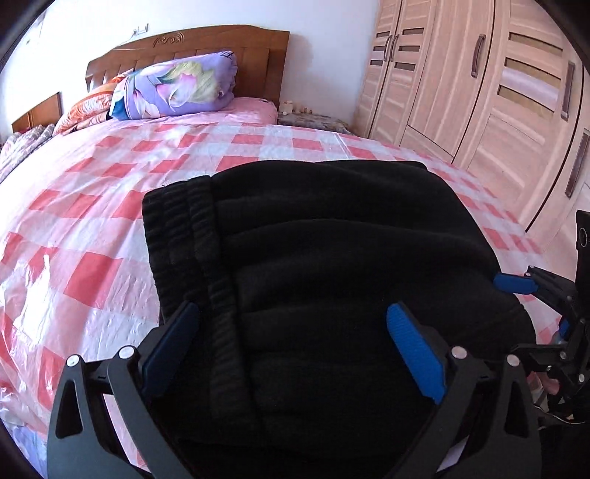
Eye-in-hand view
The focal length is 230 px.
In this picture, how far from the camera is the surface at <131, 260>? In mm, please. Tell me briefly. Answer: Maybe 173 millimetres.
For the surface at <259, 243> and the surface at <331, 71>, whose distance to the camera is larger? Tell me briefly. Answer: The surface at <331, 71> lies farther out.
Please report the distance between the lens and the surface at <337, 112>. In mm, please. Tell me briefly. Answer: 1603 millimetres.
